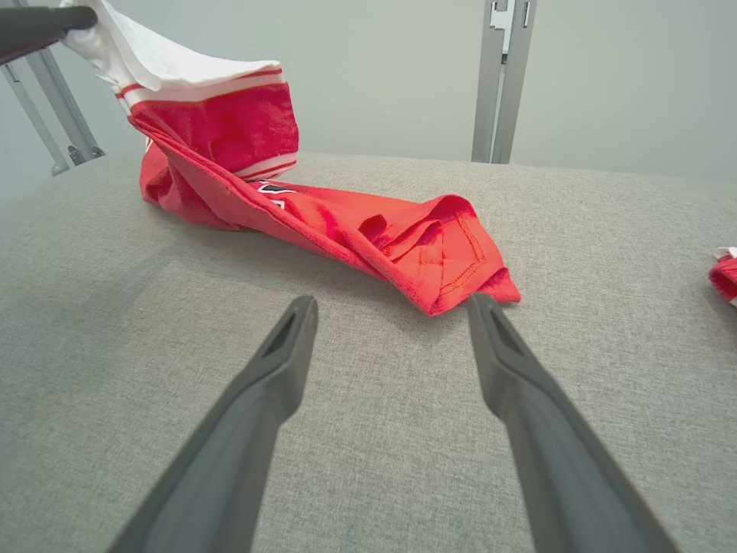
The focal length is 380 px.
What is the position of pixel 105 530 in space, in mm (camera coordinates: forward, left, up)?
(191, 135, -130)

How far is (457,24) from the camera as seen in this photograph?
2.023 ft

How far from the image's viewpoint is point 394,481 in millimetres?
186

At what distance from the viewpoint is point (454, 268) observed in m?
0.26

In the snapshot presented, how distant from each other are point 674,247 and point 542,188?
5.23 inches

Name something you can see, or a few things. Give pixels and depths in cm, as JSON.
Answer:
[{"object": "garment", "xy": [349, 223], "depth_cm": 26.2}]

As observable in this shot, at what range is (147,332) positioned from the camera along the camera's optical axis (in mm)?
270

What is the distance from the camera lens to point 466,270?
0.837 ft

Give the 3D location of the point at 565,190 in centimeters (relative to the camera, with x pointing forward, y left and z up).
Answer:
(38.0, -20.2, 8.8)

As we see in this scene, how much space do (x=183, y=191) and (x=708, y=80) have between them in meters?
0.77

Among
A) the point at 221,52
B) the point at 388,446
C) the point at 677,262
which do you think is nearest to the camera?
the point at 388,446

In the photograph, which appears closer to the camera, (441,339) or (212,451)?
(212,451)

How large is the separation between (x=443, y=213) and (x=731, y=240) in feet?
0.79

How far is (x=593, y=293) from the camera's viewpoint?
0.26 m

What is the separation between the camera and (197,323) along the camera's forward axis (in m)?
0.27

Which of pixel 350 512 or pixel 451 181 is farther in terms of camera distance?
pixel 451 181

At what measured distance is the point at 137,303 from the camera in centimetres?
29.2

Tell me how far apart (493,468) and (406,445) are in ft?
0.14
